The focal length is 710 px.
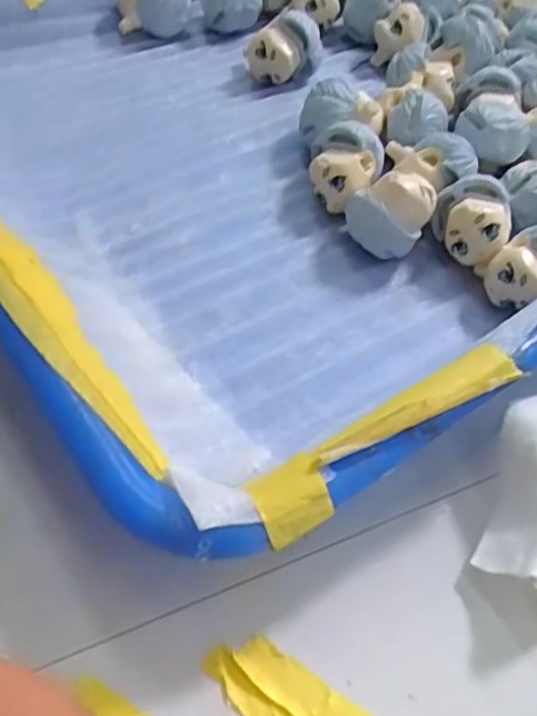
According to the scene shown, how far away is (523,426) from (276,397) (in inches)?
2.48

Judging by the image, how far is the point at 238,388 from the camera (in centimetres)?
19.1

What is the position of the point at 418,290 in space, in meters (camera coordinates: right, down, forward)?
(0.046, -0.021, 0.219)

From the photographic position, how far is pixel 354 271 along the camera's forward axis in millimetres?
223

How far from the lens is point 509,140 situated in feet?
0.782

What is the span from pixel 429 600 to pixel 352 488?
37mm

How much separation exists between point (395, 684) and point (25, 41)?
0.260 meters

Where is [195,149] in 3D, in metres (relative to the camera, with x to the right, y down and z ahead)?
(-0.025, -0.072, 0.251)

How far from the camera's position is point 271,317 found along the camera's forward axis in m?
0.206

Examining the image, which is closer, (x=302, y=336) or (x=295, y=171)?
(x=302, y=336)

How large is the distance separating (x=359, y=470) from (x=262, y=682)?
48 mm

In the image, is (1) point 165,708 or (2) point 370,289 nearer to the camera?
(1) point 165,708

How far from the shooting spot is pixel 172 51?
0.294 meters

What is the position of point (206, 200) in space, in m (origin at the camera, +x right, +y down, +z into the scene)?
(-0.020, -0.051, 0.234)

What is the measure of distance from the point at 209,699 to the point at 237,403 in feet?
0.241

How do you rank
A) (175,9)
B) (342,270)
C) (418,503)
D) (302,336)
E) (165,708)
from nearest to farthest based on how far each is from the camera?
1. (165,708)
2. (418,503)
3. (302,336)
4. (342,270)
5. (175,9)

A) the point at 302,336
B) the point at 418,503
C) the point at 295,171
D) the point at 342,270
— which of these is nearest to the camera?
the point at 418,503

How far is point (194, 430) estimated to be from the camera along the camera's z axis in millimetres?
177

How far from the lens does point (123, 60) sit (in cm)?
29.0

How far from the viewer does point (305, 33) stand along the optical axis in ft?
0.875

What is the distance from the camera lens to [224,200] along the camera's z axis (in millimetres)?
239

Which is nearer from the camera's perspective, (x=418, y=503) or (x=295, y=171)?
(x=418, y=503)

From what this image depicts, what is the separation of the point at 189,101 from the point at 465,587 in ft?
0.660
